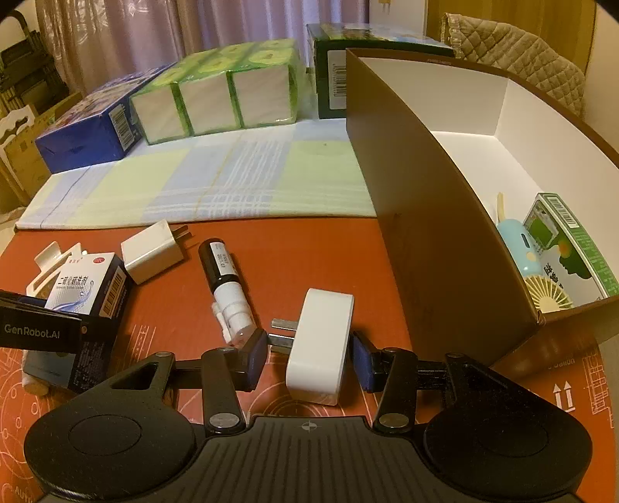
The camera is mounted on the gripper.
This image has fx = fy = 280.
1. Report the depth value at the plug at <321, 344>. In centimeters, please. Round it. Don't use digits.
twelve centimetres
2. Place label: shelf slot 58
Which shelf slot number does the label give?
Slot 58.
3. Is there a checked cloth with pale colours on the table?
Yes, there is.
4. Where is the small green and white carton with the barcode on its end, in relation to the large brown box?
The green and white carton is inside the brown box.
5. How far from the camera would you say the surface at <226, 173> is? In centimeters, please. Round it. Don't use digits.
thirty-one centimetres
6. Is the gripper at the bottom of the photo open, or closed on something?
The gripper is closed on a white plug adapter.
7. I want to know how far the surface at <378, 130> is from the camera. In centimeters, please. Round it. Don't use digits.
twenty centimetres
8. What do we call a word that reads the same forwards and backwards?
A word that reads the same both ways is called a palindrome.
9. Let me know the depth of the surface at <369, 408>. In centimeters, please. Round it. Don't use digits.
sixteen centimetres
